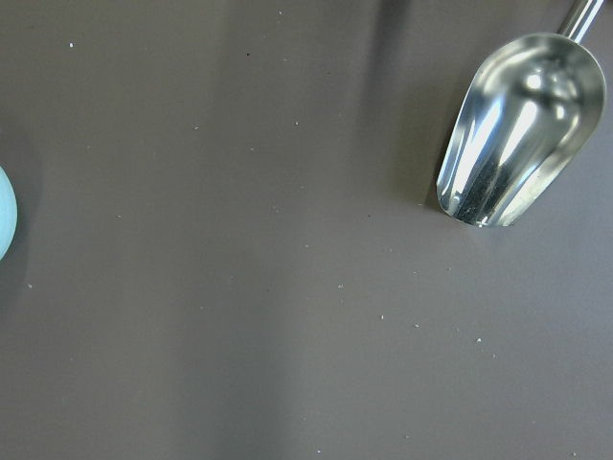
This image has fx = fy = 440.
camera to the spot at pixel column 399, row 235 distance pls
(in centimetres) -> About 37.0 cm
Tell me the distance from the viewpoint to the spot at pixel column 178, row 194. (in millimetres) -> About 372 mm
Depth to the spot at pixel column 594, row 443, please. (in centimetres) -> About 36.6 cm
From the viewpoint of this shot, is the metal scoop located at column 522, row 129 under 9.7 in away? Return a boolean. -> False
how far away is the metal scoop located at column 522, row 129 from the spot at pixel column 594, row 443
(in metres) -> About 0.267 m
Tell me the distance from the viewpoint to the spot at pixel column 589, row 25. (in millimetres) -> About 337 mm
